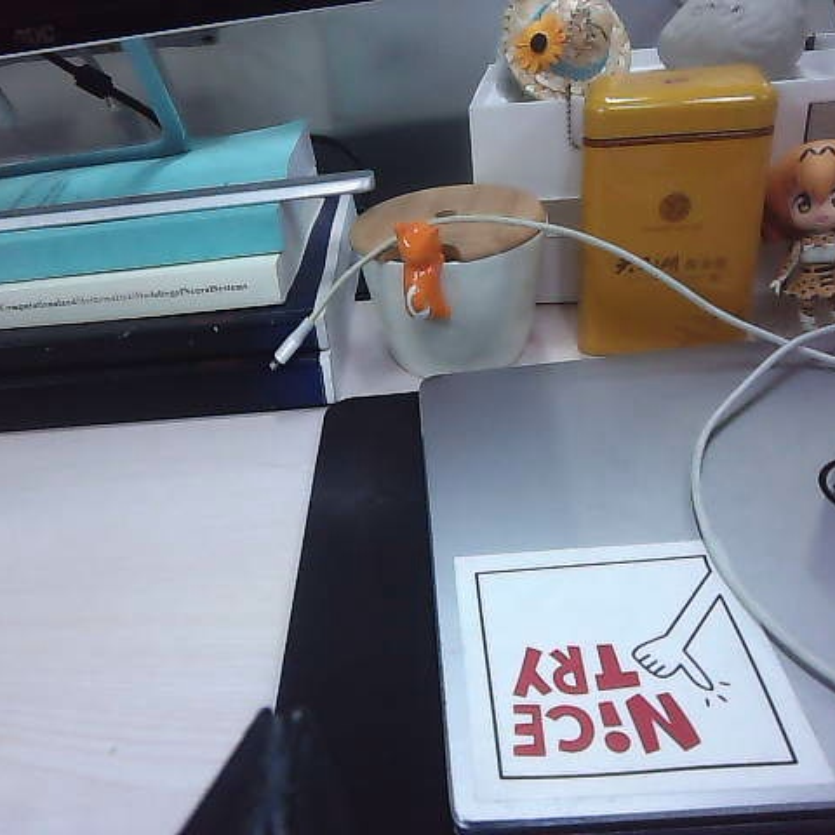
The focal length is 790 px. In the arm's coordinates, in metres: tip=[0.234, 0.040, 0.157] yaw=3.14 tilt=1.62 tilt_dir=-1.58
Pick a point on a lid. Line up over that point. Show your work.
Lid: pixel (700, 100)
Going straight down, the gripper lands: below the picture
Error right in the picture ≈ 0.154 m
Error up in the picture ≈ 0.316 m
Picture right, in the arm's axes = (cos(yaw), sin(yaw)) = (cos(3.14), sin(3.14)) = (-1.000, 0.002)
Picture up, in the arm's axes = (-sin(yaw), cos(yaw)) = (-0.002, -1.000)
Move = error right × picture right + error up × picture up = 0.154 × (-1.000, 0.002) + 0.316 × (-0.002, -1.000) = (-0.155, -0.316) m
New position = tip + move = (0.234, 0.040) + (-0.155, -0.316) = (0.079, -0.276) m
Length of the move = √((-0.155)² + (-0.316)²) = 0.352 m
Lined up before the move (within 0.02 m)? 0.352 ≥ 0.02, so no
